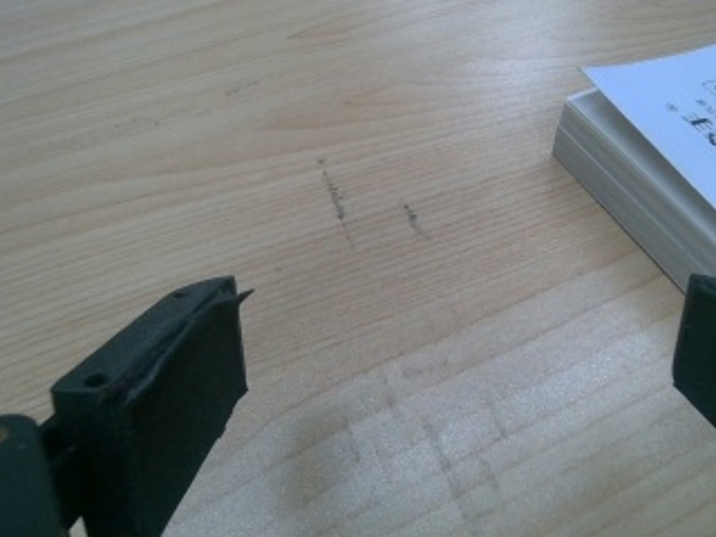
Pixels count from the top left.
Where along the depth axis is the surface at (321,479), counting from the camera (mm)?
117 millimetres or so.
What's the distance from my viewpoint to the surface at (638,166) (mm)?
Approximately 128 millimetres.
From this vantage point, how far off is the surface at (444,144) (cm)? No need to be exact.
Approximately 17 centimetres.
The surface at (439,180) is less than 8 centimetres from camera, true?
No
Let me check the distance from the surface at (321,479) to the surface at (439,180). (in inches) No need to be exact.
About 4 inches apart.
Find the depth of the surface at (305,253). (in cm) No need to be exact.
I'd estimate 15 centimetres.
